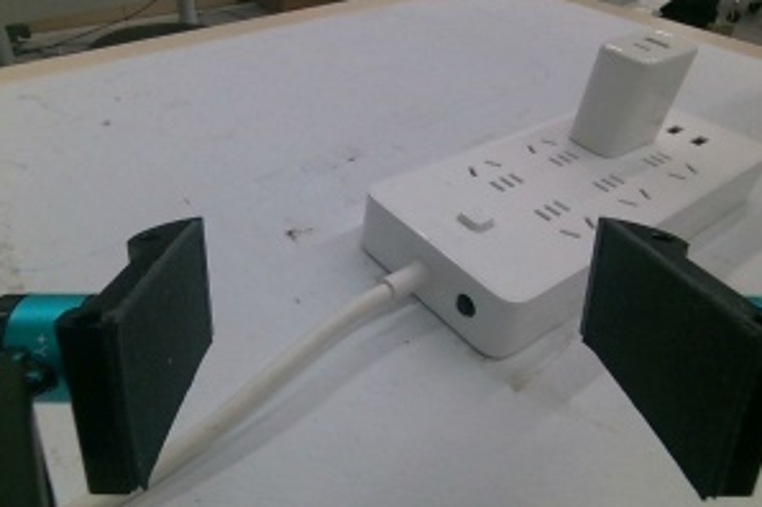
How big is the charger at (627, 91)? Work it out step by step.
True size: about 6.4 cm
Edges: (596, 154), (658, 30)
Size in pixels = sqrt((658 - 596)^2 + (154 - 30)^2) = 139 px
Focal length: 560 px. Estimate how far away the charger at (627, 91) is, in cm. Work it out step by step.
Depth = focal length * true size / size in pixels = 560 * 6.4 / 139 = 25.8 cm
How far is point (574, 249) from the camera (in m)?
0.213
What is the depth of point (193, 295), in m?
0.097
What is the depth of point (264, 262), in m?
0.241
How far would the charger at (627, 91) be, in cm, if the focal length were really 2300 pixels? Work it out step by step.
Depth = focal length * true size / size in pixels = 2300 * 6.4 / 139 = 105.9 cm
